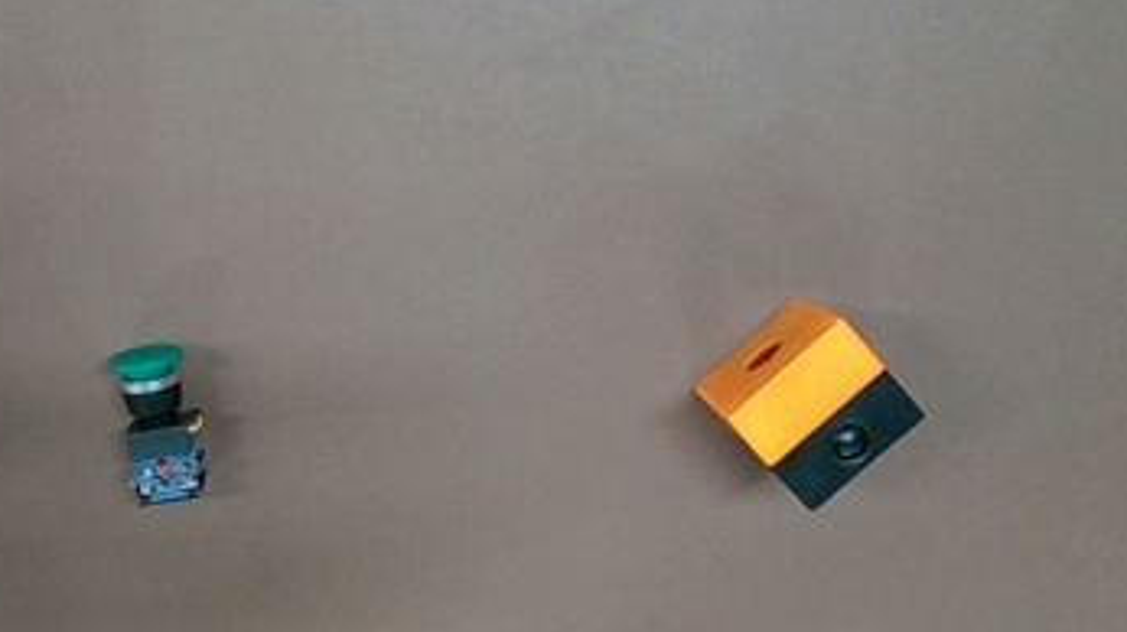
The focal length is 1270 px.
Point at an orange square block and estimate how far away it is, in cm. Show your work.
Position in the image: (799, 366)
Opposite edges: (734, 426), (849, 325)
Span in pixels = sqrt((849 - 734)^2 + (426 - 325)^2) = 153 px
True span ≈ 7.1 cm
Depth = focal length * true span / span in pixels = 1270 * 7.1 / 153 = 58.9 cm
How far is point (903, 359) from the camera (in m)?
0.670
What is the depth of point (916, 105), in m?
0.642
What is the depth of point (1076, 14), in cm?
63.3
